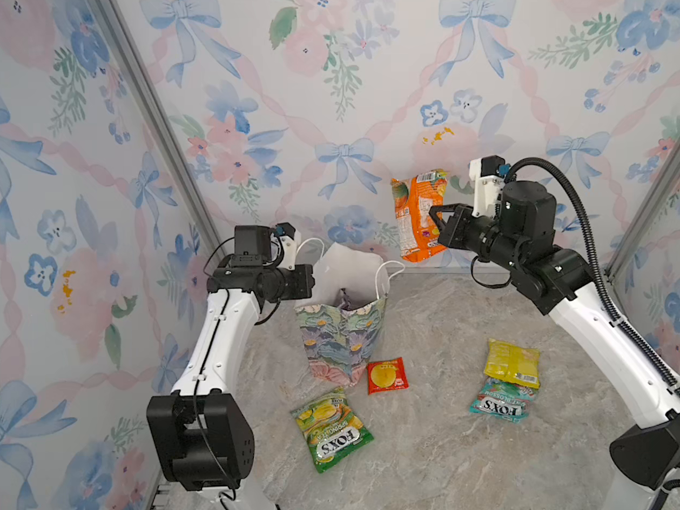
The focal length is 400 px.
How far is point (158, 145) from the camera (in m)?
0.916
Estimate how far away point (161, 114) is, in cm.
88.5
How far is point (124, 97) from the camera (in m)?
0.814
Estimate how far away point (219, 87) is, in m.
0.862
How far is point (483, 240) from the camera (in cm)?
60.2
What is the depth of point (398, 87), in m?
0.875
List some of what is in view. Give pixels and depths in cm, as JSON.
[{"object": "floral paper gift bag", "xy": [341, 324], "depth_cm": 82.8}, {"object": "small red snack packet", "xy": [385, 376], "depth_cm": 98.9}, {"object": "green Fox's candy bag", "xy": [334, 432], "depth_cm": 88.2}, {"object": "teal Fox's candy bag", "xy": [509, 401], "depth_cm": 91.9}]
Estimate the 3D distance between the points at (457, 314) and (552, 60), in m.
0.620
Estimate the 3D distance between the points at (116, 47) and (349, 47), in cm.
44.1
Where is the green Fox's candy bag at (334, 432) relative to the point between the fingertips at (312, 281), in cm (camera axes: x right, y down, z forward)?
4.4, 33.0, 1.0
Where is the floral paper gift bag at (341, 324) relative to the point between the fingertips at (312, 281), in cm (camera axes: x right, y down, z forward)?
6.8, 9.3, -4.5
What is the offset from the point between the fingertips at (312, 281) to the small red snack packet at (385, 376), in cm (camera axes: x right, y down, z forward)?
15.3, 22.5, 11.6
